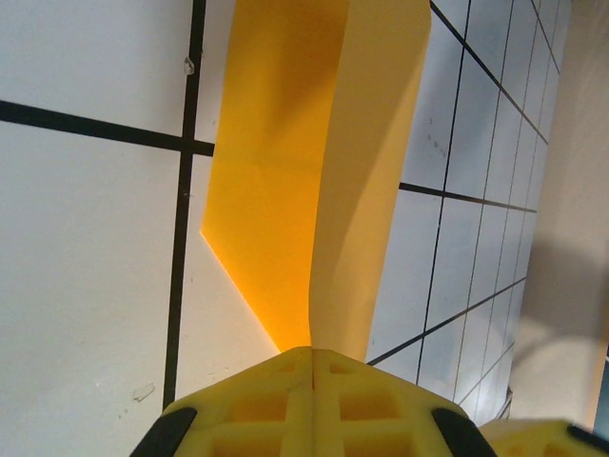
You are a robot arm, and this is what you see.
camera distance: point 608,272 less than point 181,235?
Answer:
no
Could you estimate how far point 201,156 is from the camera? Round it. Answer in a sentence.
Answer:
Point 201,156 sits about 11cm away.
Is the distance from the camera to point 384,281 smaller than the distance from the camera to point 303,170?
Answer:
no
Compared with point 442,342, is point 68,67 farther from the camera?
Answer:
no
